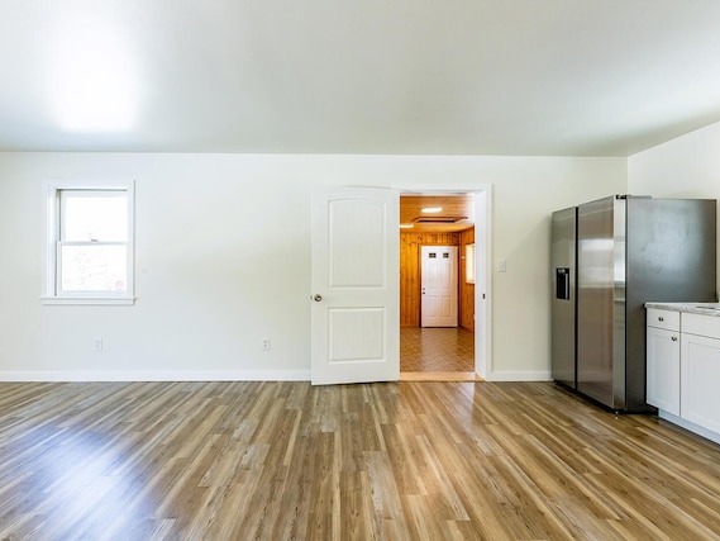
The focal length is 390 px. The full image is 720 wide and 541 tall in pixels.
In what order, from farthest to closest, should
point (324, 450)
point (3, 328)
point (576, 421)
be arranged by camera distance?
point (3, 328)
point (576, 421)
point (324, 450)

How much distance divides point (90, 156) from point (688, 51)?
195 inches

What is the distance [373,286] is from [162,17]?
2831mm

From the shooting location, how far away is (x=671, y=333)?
3.06 m

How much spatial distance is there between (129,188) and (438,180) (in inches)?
128

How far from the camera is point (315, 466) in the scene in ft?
7.47

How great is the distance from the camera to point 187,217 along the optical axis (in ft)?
13.2

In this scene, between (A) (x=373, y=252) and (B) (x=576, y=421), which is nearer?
(B) (x=576, y=421)

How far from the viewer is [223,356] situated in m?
4.03

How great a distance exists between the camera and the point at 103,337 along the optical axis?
3960 millimetres

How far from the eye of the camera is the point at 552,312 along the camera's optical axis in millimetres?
4155

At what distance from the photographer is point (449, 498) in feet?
6.55

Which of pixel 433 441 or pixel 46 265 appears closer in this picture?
pixel 433 441

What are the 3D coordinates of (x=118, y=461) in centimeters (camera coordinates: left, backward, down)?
(146, -230, 116)

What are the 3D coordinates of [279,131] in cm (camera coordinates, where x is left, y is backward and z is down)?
(71, -337, -121)

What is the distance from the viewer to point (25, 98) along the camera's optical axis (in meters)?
2.65

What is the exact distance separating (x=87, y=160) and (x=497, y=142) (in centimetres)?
417

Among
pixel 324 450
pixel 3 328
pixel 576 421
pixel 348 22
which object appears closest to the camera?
pixel 348 22

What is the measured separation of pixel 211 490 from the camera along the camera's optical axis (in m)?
2.02

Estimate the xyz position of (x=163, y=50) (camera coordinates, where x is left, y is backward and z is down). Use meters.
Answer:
(1.07, -2.08, -1.20)

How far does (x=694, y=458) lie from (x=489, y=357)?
5.90ft

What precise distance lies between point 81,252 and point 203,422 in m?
2.51

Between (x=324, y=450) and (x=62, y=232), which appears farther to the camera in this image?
(x=62, y=232)
